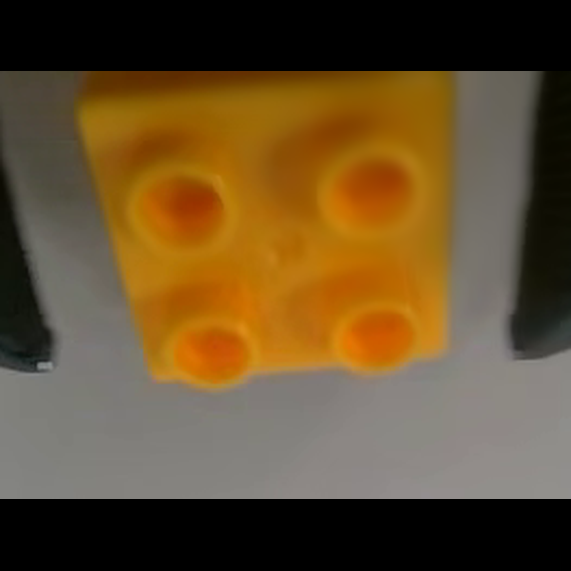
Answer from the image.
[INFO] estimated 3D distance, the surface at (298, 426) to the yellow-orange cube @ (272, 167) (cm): 7
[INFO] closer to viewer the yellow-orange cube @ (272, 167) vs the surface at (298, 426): yellow-orange cube @ (272, 167)
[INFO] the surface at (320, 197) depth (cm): 8
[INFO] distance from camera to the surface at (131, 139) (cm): 8
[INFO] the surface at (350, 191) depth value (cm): 8
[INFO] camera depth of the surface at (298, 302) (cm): 9
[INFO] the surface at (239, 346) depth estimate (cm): 9
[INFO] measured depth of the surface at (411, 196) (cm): 7
